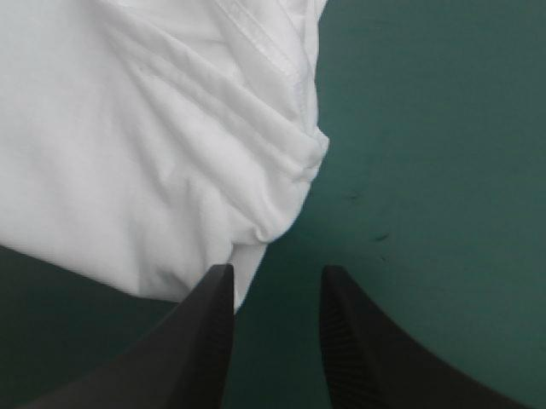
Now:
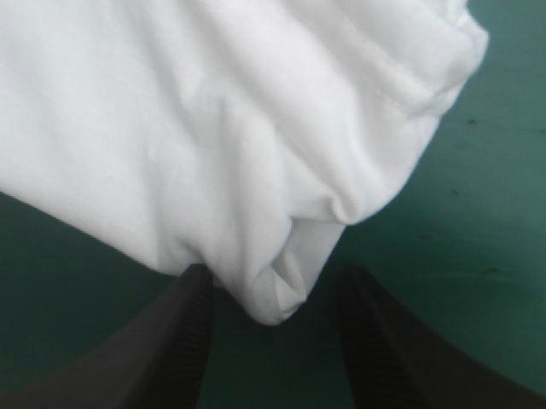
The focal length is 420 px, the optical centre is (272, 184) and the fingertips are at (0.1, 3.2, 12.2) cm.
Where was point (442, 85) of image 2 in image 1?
[307, 165]
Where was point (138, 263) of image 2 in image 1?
[123, 293]
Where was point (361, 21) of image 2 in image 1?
[264, 134]
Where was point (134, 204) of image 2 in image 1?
[123, 251]
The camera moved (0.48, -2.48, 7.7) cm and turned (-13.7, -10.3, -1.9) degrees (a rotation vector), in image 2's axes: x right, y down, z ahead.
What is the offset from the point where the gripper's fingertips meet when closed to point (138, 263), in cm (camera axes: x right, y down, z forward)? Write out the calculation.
Same point in image 1: (123, 293)
Lens distortion: small
Without the rotation = (123, 293) rotated by (13.7, 10.3, 1.9) degrees = (206, 184)
Shift in y = 184 - 263 = -79 px
Pixels from centre = 184 - 184 = 0 px
Depth = (focal length * move down - pixels from centre * move ahead) / shift = (420 * (-2.48) - 0 * 7.7) / (-79) = (-1041.6 - 0) / (-79) = -1041.6 / (-79) = 13.2 cm
Right of the camera = (x - centre x) * depth / focal length = (138 - 272) * 13.2 / 420 = -4.2 cm
Down from the camera = (y - centre y) * depth / focal length = (263 - 184) * 13.2 / 420 = 2.5 cm
From the fingertips = (right, down, depth) - fingertips = (-4.2, 2.5, 13.2) - (0.1, 3.2, 12.2) = (-4.3, -0.7, 1.0) cm
Between the fingers? maybe
